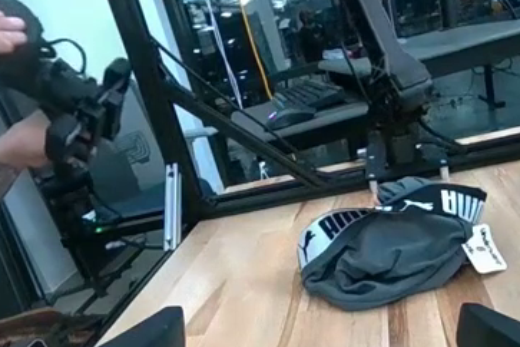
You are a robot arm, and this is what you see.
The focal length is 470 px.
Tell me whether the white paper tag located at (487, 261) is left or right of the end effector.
right

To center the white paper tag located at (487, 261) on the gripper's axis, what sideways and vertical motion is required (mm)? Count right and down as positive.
(186, 117)

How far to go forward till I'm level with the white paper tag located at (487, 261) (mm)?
317

